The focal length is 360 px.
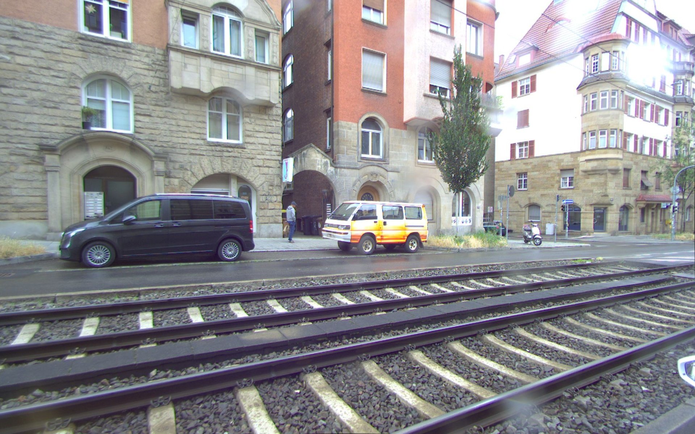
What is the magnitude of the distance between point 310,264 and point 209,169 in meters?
7.47

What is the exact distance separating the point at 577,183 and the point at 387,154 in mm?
23957

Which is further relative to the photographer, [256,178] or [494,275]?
[256,178]

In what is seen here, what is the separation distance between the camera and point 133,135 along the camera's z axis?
43.4 feet

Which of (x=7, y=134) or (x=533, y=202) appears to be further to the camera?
(x=533, y=202)

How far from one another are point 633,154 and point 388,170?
29.6 m

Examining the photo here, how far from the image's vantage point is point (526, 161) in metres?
37.8

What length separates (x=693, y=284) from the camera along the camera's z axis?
889cm

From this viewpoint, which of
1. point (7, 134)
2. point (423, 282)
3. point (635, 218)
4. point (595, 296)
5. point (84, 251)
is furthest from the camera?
point (635, 218)

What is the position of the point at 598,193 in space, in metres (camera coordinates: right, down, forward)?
(22.35, -2.29, 32.04)

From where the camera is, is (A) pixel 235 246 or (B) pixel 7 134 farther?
(B) pixel 7 134

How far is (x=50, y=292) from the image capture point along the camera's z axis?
39.6ft

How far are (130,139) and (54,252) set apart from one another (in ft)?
15.5

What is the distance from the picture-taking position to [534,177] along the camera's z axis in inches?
1459

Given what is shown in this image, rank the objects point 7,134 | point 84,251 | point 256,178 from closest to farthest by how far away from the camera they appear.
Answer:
point 84,251
point 7,134
point 256,178

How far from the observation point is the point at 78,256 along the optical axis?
8.87m

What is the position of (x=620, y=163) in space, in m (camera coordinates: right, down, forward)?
(25.01, -4.98, 33.02)

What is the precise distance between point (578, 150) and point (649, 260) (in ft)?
80.0

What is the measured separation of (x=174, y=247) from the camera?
388 inches

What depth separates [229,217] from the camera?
1056 centimetres

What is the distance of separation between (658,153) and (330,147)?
38603mm

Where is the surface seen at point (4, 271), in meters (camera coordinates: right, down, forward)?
(-7.71, 1.11, 7.94)

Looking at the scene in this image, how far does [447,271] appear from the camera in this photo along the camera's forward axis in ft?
29.3
